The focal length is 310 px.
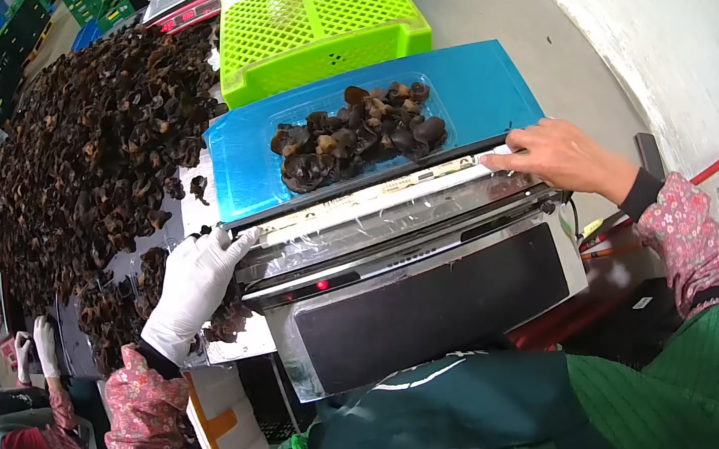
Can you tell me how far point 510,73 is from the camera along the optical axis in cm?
40.7

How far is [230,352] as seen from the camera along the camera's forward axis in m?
0.50

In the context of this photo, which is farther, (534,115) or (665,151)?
(665,151)

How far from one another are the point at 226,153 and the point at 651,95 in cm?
97.5

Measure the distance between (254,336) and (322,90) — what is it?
0.42 meters

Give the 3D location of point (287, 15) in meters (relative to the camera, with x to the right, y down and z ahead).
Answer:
(-0.147, -0.381, 0.473)

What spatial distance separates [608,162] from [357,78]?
1.187 feet

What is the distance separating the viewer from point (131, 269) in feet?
1.77

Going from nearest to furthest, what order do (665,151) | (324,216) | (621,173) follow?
1. (621,173)
2. (324,216)
3. (665,151)

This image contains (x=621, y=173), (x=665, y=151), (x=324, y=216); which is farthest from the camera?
(x=665, y=151)

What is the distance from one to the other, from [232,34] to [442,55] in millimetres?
391

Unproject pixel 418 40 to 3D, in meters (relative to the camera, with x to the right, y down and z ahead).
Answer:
(0.093, -0.307, 0.450)

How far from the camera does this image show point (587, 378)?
7.71 inches

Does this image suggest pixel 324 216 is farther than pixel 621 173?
Yes

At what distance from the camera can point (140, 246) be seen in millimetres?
565

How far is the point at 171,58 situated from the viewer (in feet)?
2.03

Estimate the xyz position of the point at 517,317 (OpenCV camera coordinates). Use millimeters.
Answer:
(232, 146, 410)

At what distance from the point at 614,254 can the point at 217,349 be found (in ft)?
3.99

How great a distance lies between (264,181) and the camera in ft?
1.29

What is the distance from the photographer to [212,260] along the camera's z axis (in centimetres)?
31.4

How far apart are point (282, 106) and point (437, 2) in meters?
0.61

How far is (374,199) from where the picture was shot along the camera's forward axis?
0.38m
